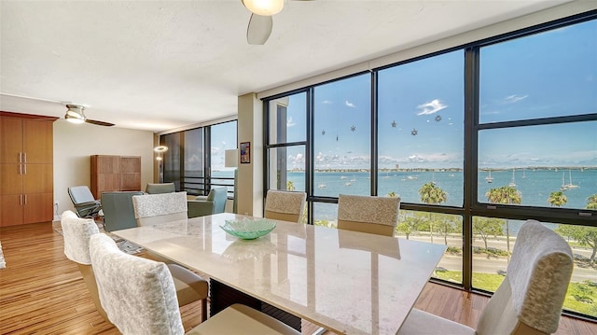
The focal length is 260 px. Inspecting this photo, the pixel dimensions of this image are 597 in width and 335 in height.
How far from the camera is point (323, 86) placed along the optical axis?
3.70m

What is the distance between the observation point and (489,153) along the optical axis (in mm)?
2445

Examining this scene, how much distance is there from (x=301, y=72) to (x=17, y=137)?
21.0 feet

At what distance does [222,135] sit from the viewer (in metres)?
6.32

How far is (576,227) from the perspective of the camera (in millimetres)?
2066

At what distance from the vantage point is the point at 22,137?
18.1 feet

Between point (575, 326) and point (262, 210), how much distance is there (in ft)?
11.9

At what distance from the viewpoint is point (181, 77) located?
341 centimetres

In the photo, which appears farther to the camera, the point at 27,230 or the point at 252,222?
the point at 27,230

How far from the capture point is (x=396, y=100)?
3.04 m

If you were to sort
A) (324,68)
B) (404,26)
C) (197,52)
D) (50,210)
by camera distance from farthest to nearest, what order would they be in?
(50,210) → (324,68) → (197,52) → (404,26)

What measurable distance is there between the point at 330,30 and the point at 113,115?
5.47m

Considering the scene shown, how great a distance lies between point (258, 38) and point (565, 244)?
6.38ft

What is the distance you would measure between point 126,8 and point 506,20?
310 cm

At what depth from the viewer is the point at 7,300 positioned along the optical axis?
2.36m

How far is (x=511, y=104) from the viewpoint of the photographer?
235 centimetres

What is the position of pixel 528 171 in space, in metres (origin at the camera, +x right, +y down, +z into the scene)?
(2.05, 0.03, 2.29)

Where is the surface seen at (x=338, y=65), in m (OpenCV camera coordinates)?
(0.49, -1.24, 3.14)

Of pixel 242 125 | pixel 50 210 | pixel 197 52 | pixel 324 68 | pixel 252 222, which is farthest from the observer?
pixel 50 210

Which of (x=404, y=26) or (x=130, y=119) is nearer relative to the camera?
(x=404, y=26)

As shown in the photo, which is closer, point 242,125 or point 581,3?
point 581,3

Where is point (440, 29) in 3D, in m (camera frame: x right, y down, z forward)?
(1.29, -1.25, 2.33)

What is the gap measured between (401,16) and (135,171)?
303 inches
